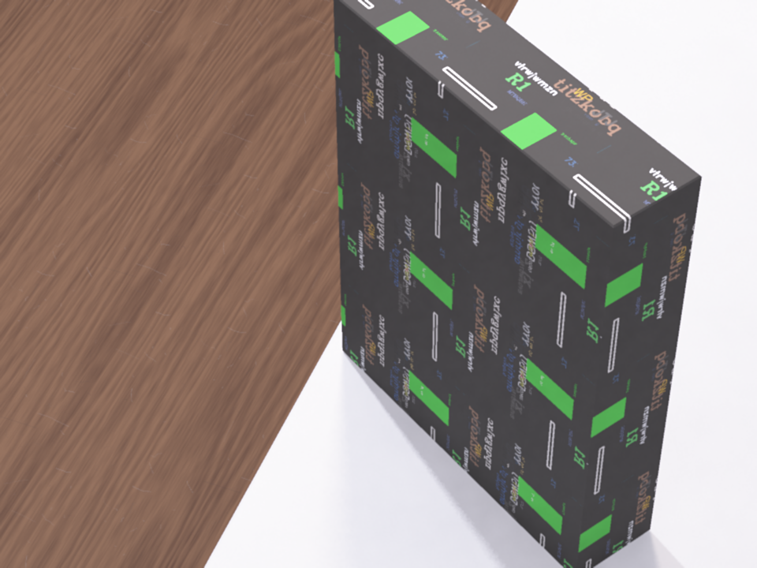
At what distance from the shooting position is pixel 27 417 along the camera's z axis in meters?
2.372

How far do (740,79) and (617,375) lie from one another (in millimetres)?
443

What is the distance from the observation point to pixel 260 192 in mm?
2622

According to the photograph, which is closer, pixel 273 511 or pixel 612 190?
pixel 612 190

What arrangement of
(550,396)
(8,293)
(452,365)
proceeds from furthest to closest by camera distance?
(8,293) → (452,365) → (550,396)

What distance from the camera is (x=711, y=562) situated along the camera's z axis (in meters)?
1.132

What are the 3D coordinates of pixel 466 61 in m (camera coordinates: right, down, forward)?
(0.042, -0.106, 1.010)

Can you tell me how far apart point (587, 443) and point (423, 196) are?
14.8 cm

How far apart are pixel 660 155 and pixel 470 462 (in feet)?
0.872

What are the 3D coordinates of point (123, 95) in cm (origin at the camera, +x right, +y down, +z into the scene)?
(-33.1, -24.4, 274.7)

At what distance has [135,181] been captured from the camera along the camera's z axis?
2.636 meters

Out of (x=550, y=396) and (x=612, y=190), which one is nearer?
(x=612, y=190)

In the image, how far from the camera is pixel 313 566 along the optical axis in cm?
113.1

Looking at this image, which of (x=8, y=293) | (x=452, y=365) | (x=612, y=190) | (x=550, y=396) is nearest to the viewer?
(x=612, y=190)

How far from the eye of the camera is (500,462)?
44.61 inches

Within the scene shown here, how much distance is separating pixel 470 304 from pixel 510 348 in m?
0.033

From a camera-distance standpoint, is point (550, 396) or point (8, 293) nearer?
point (550, 396)

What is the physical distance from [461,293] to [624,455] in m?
0.116

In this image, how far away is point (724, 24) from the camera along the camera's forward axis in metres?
1.442

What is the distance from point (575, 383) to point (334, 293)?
1.484 m

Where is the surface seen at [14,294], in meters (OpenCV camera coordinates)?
(-0.431, 0.013, 2.503)

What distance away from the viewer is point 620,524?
1.118m

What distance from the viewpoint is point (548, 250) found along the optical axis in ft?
3.241
